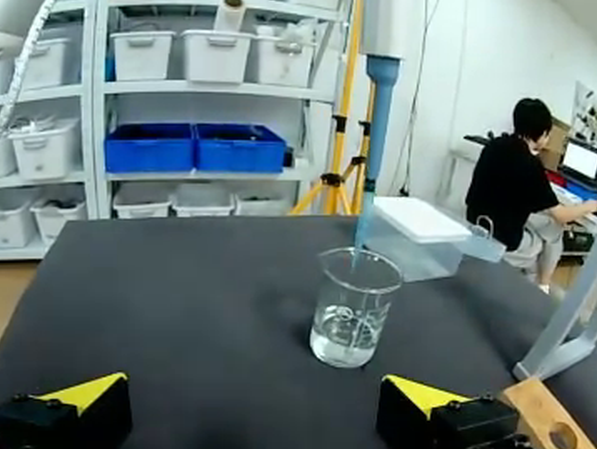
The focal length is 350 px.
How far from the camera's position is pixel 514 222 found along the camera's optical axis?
4.825 feet

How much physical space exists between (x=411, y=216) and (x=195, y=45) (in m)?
1.277

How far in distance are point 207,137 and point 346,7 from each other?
1039 mm

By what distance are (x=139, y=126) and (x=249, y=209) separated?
0.813 m

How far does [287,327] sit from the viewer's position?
312mm

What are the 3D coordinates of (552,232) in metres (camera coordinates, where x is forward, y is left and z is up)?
(1.526, -1.372, -0.008)

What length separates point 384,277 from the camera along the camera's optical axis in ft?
0.895

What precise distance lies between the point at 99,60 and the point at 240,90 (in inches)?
26.39

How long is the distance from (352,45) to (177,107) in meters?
1.088

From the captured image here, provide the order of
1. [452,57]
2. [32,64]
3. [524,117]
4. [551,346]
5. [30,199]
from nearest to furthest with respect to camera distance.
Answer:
[551,346] → [32,64] → [524,117] → [30,199] → [452,57]

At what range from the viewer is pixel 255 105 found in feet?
6.855

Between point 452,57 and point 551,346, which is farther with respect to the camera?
point 452,57

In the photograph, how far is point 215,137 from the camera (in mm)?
1902

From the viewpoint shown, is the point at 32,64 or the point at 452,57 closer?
the point at 32,64

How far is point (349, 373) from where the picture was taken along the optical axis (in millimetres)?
268

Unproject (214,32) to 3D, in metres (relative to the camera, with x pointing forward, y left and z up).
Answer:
(1.288, 0.326, 0.811)

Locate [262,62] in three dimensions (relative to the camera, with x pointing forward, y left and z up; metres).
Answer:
(1.495, 0.147, 0.747)

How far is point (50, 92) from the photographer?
123.9 cm

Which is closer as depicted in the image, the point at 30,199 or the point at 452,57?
the point at 30,199

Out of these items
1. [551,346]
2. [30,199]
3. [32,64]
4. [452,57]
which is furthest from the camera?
[452,57]

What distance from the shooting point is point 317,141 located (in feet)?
7.083

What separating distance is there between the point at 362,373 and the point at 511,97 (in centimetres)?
331.3

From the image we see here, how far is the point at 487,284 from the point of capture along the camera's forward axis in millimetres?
437
